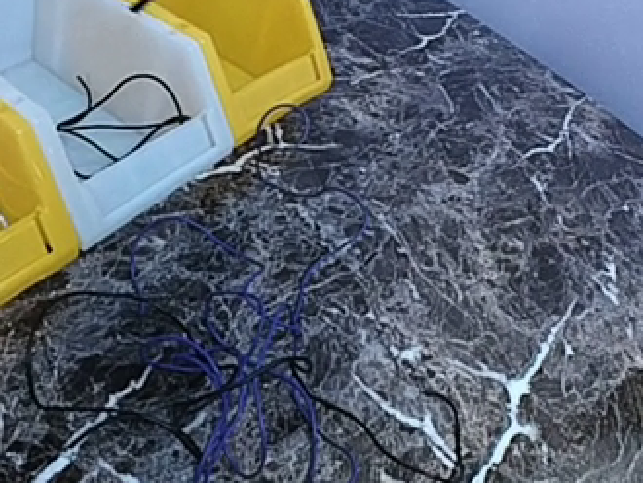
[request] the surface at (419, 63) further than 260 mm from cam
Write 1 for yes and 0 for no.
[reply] 1
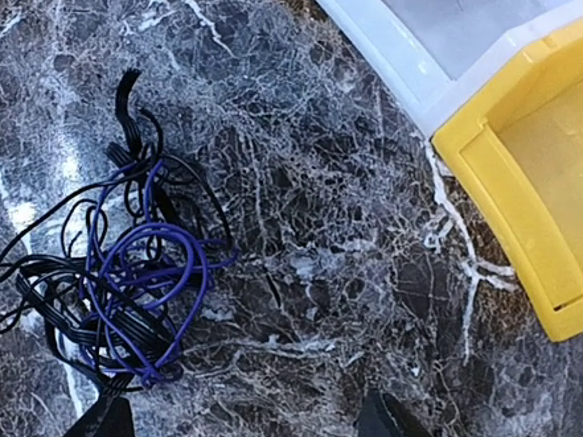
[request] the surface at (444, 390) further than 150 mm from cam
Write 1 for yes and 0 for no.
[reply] 1
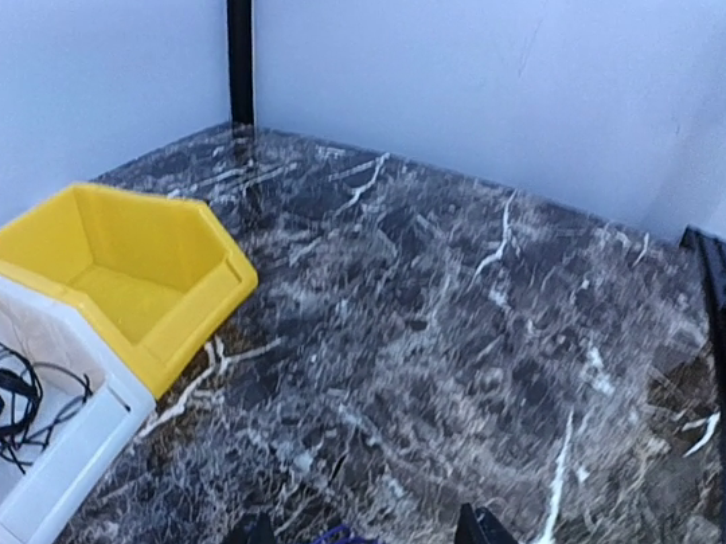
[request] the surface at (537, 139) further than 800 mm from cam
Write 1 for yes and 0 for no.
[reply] 0
